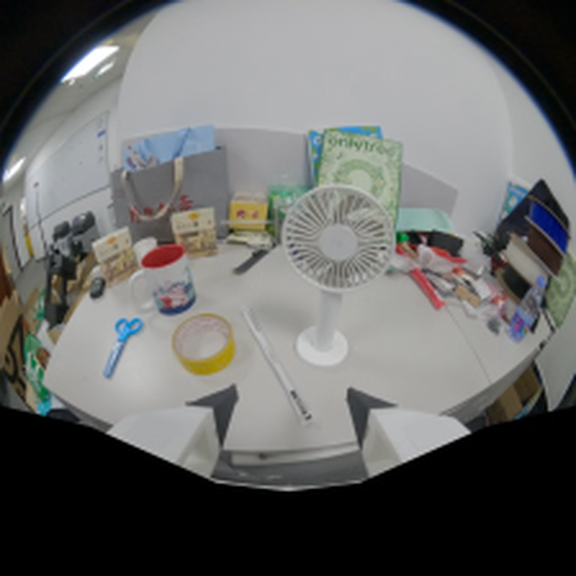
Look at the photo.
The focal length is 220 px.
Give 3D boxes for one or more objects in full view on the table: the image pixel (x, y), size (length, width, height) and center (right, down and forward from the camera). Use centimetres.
1. yellow tape roll: [204, 343], [8.9, 8.8, 3.1], [-11.5, 7.5, 28.3] cm

